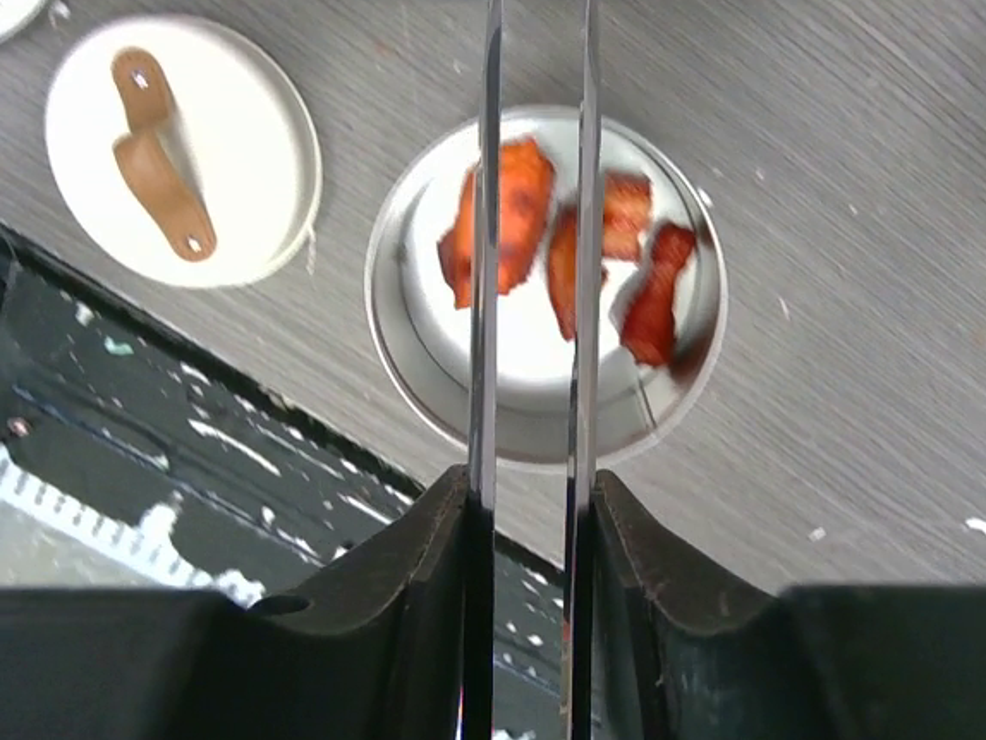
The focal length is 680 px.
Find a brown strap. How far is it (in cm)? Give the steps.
Location: (146, 169)
Edges: (146, 209), (185, 184)
Span in the image = √((185 − 146)² + (209 − 184)²) = 46 px
Real span ≈ 1.9 cm
Depth = focal length × real span / span in the image = 680 × 1.9 / 46 = 28.1 cm
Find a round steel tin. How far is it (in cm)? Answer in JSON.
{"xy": [418, 328], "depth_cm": 31.7}
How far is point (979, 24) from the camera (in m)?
0.268
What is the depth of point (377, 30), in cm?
27.4
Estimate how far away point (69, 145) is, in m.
0.270
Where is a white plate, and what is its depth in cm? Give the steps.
Location: (246, 127)
Edges: (48, 151), (318, 151)
Span in the image = 318 − 48 = 270 px
Real span ≈ 10.7 cm
Depth = focal length × real span / span in the image = 680 × 10.7 / 270 = 26.9 cm
